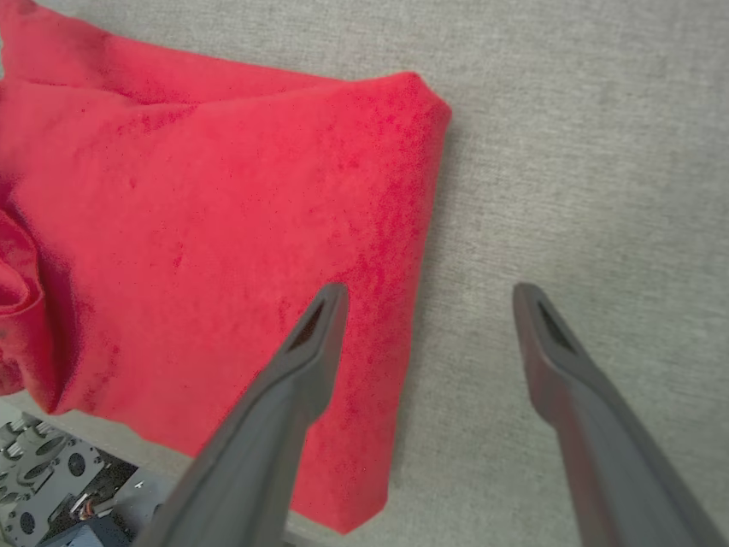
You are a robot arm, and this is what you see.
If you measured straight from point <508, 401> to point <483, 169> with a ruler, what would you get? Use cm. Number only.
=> 8.6
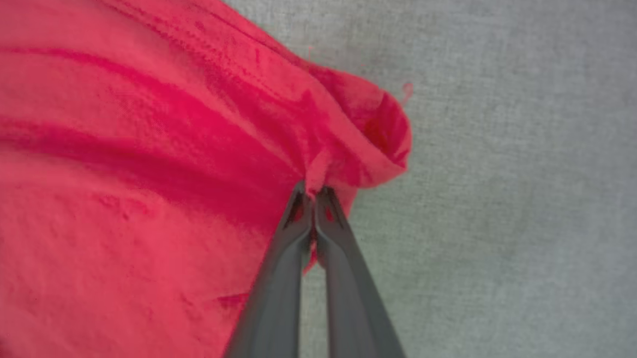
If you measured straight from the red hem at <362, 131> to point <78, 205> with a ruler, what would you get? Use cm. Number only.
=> 13.2
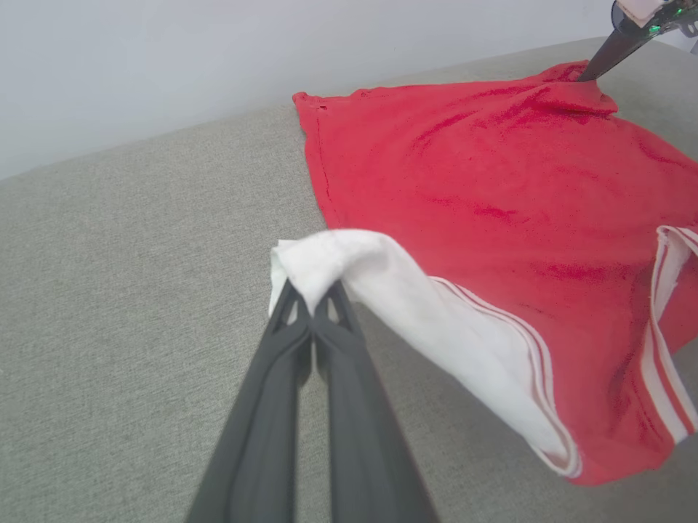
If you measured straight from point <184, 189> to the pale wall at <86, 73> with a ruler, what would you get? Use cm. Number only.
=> 31.2
